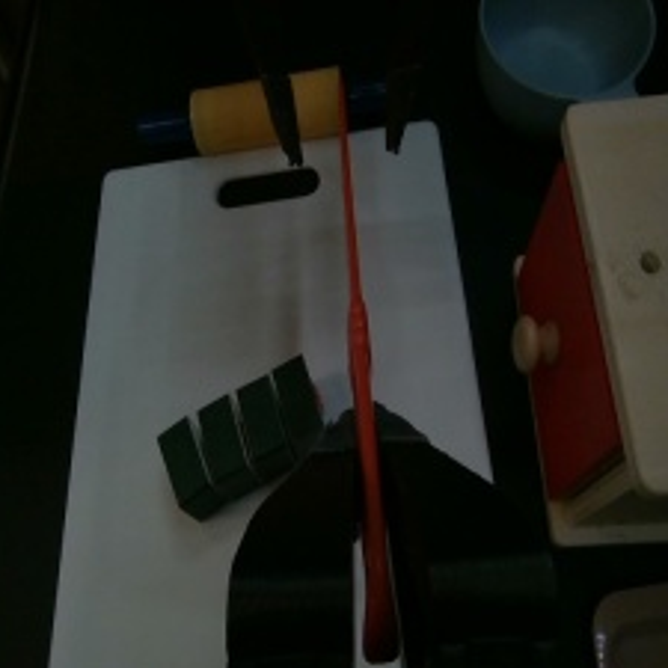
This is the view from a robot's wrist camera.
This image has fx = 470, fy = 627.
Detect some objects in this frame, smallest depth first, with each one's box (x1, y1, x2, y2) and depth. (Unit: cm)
- green block: [238, 377, 294, 481], 26.5 cm
- green block: [199, 395, 258, 499], 26.7 cm
- green block: [157, 419, 226, 520], 27.0 cm
- green block: [273, 356, 324, 457], 27.4 cm
- yellow rolling pin: [190, 68, 338, 154], 35.3 cm

